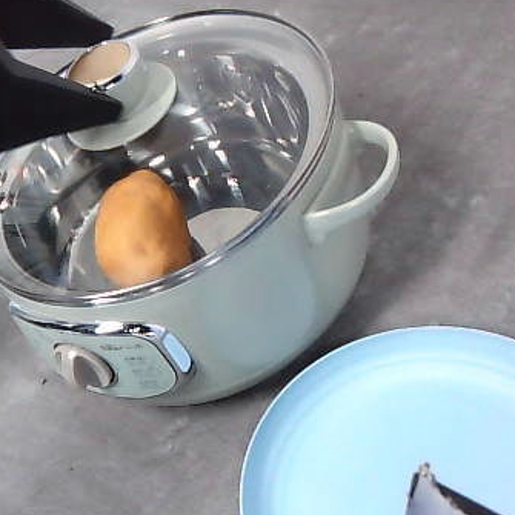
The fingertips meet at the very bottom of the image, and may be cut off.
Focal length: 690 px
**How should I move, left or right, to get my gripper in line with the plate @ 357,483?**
right

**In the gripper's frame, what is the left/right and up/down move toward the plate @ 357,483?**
right: 11.0 centimetres and down: 14.1 centimetres

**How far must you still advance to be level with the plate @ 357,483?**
23.3 centimetres

